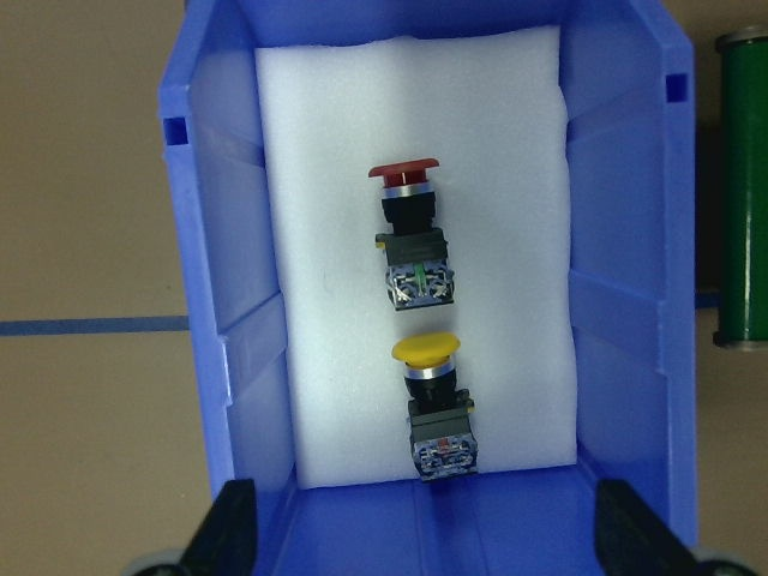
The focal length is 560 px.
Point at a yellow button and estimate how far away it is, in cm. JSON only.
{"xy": [425, 351], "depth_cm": 30.1}
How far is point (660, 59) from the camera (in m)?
0.21
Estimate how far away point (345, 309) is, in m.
0.33
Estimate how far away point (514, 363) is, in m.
0.33
